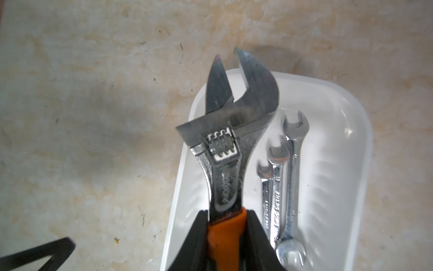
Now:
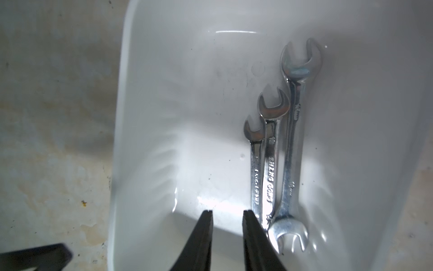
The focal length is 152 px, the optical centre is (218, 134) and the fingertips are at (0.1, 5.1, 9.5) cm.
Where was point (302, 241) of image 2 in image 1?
[301, 258]
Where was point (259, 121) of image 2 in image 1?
[268, 165]
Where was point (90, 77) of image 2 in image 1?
[133, 132]
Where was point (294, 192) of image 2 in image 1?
[294, 219]
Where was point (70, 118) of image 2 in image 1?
[111, 164]
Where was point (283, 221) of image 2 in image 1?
[287, 242]
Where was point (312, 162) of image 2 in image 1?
[306, 196]
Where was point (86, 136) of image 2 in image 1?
[125, 180]
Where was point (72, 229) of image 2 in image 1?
[101, 267]
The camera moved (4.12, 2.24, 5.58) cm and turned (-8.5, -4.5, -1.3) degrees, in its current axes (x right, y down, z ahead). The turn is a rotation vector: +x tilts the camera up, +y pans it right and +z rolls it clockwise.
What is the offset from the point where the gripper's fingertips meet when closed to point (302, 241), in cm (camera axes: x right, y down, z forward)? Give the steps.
Match in image 1: (301, 258)
Lens distortion: small, but non-square pixels can throw off triangulation
Estimated depth ≈ 13.3 cm
Right of the camera ≈ 7.4 cm
Down from the camera ≈ 8.8 cm
From the fingertips = (right, down, depth) − fingertips = (7.4, 8.8, 13.3) − (0.1, 5.1, 9.5) = (7.3, 3.7, 3.8) cm
Between the fingers? no
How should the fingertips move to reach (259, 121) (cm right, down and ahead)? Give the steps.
Match in image 1: (268, 165)
Lens distortion: small, but non-square pixels can throw off triangulation
Estimated depth ≈ 14.0 cm
Right of the camera = (x − centre x) × depth ÷ focal length = (259 − 218) × 14.0 ÷ 152 = 3.8 cm
Down from the camera = (y − centre y) × depth ÷ focal length = (121 − 134) × 14.0 ÷ 152 = -1.2 cm
From the fingertips = (right, down, depth) − fingertips = (3.8, -1.2, 14.0) − (0.1, 5.1, 9.5) = (3.7, -6.3, 4.5) cm
Between the fingers? no
